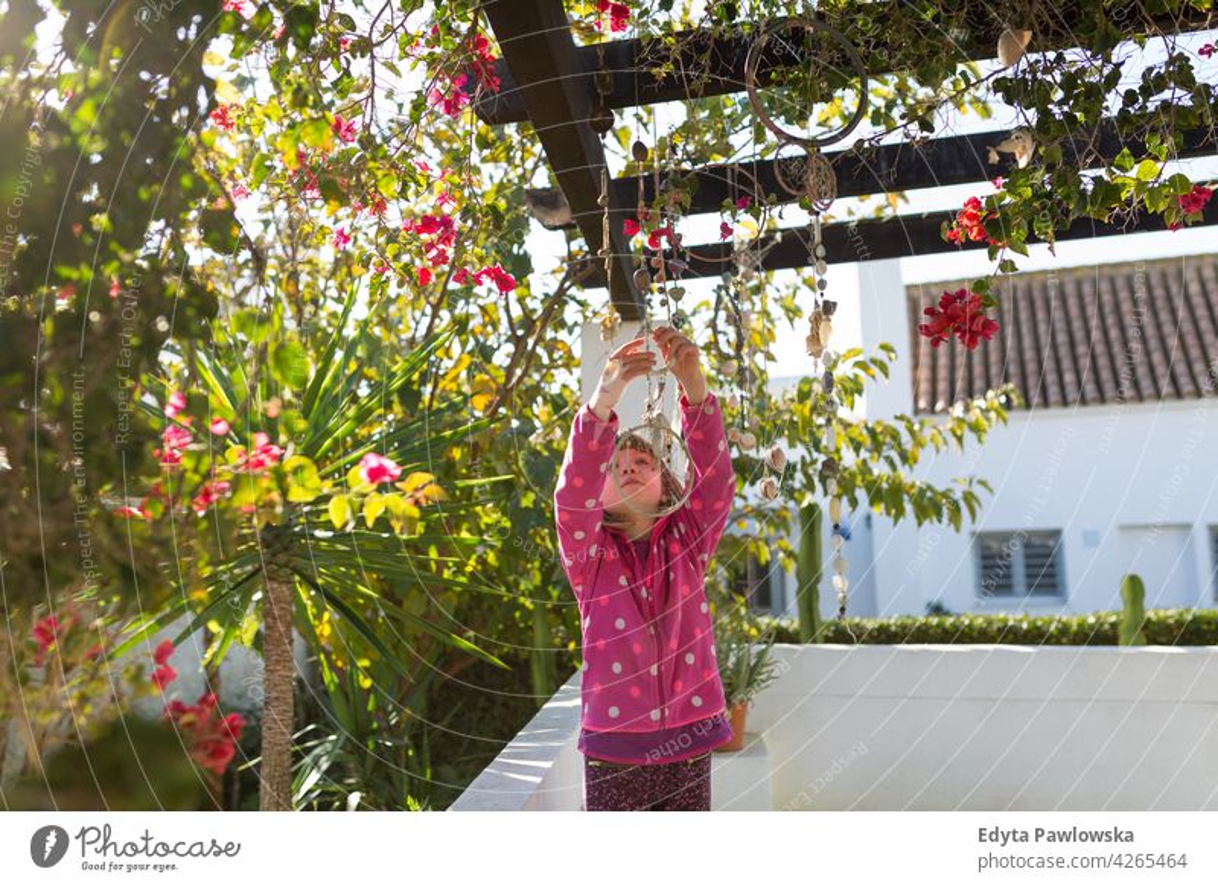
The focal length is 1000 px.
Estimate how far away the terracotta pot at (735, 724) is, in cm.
235.0
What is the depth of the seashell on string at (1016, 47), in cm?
112.2
